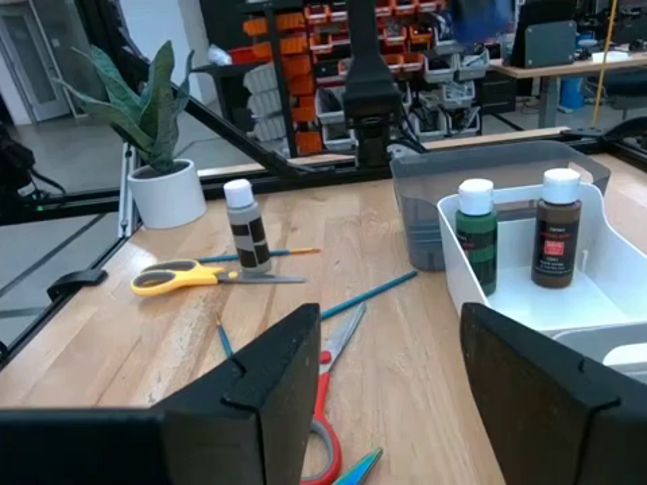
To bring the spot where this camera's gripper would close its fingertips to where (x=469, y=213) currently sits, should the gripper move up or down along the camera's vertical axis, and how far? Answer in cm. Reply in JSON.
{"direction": "up", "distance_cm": 4.2}

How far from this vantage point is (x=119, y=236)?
61.9 cm

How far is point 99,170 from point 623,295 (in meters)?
3.81

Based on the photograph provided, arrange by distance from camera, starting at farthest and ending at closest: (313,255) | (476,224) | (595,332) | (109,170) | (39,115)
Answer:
(39,115) → (109,170) → (313,255) → (476,224) → (595,332)

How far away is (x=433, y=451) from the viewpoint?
25.2cm

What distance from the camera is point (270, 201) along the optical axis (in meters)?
0.68

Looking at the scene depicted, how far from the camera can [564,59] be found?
7.086 ft

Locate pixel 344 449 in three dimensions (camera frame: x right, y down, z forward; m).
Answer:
(0.013, 0.126, 0.264)

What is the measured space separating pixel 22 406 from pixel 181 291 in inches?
6.56

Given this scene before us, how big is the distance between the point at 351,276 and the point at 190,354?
0.17 metres

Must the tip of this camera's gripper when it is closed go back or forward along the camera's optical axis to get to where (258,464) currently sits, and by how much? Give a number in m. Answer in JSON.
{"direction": "back", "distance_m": 0.050}

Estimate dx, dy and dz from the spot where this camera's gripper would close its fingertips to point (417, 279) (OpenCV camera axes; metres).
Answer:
(0.077, 0.017, 0.314)

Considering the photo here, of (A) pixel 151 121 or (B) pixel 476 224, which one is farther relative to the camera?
(A) pixel 151 121

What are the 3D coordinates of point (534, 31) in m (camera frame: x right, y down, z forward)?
(1.042, -1.041, 2.085)

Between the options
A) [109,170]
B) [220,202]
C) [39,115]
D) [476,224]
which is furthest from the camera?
[39,115]

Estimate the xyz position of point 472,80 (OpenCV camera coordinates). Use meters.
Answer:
(0.769, -0.836, 2.198)

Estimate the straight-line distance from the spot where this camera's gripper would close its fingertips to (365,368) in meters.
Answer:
0.23

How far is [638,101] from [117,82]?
11.095 ft

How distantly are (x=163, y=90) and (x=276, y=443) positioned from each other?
0.58m

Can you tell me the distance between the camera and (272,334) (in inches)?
3.35

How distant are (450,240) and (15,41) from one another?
607.7cm

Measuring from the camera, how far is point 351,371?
0.32 meters

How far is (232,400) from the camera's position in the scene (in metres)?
0.06

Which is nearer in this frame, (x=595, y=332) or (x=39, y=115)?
(x=595, y=332)

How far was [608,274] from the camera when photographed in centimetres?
34.3

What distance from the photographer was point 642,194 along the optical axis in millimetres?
517

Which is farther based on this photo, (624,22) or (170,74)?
(624,22)
